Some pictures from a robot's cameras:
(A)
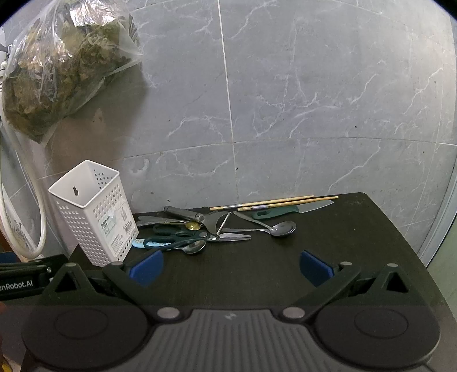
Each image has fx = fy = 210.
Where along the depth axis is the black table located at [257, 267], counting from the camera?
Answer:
About 32.1 cm
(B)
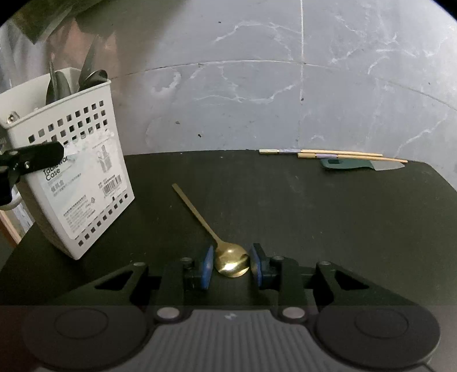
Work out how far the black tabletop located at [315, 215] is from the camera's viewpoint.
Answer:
About 21.2 cm
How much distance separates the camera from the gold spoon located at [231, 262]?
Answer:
About 15.1 cm
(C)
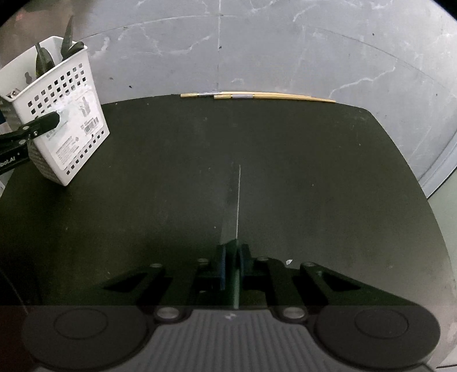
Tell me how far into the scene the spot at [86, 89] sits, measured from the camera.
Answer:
About 20.2 cm
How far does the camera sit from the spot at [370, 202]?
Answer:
About 23.4 cm
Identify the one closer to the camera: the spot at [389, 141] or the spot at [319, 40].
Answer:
The spot at [319, 40]
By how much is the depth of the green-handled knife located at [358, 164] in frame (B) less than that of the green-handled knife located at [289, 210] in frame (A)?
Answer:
14.0 cm
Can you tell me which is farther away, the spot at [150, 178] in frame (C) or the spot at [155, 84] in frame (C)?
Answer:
The spot at [155, 84] in frame (C)
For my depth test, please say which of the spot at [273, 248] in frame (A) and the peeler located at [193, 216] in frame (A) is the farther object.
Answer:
The peeler located at [193, 216] in frame (A)
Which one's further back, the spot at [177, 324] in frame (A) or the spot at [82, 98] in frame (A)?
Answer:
The spot at [82, 98] in frame (A)
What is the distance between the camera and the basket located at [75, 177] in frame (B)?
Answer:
About 15.7 cm
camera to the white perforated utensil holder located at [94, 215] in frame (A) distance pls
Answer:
About 28.7 cm
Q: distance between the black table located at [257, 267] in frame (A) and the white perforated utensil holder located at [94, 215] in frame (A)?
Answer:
About 26.5 cm
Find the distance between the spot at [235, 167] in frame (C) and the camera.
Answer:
About 25.6 cm
